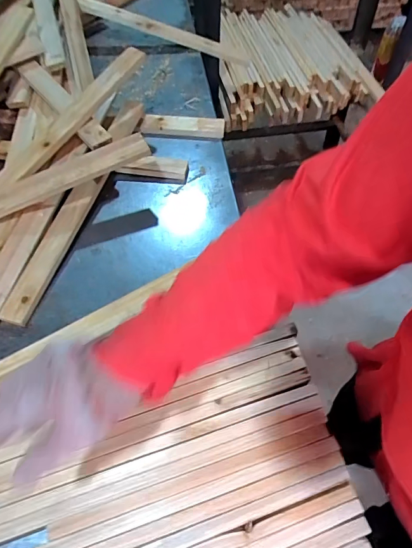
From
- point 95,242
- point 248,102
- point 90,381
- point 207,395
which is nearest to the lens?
point 90,381

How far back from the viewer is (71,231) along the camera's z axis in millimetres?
591

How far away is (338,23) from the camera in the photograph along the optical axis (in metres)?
2.136

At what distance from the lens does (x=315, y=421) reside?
40.6 centimetres

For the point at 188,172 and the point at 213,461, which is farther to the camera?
the point at 188,172

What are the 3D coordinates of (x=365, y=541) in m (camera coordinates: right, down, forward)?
(0.154, 0.260, 0.348)

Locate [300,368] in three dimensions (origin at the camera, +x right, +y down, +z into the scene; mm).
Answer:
(116, 116, 440)

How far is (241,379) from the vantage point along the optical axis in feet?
1.423

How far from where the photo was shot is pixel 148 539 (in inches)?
13.78

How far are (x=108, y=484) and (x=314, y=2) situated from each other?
247.5 centimetres

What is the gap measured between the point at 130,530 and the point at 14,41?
0.953m

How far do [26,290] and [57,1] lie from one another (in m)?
0.709

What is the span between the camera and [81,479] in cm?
37.7

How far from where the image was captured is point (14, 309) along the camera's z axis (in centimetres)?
51.4

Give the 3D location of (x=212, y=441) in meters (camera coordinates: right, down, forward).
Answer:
(0.007, 0.185, 0.397)

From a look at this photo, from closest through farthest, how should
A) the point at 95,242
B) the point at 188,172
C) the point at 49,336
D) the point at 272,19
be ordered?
the point at 49,336, the point at 95,242, the point at 188,172, the point at 272,19

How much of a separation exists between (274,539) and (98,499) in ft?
0.588

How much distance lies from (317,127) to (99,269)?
149.7 cm

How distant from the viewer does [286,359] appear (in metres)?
0.447

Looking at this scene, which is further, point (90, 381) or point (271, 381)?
point (271, 381)

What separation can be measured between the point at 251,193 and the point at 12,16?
1078 millimetres

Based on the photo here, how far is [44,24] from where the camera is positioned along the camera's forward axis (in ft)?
2.517

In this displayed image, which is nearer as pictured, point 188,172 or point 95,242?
point 95,242
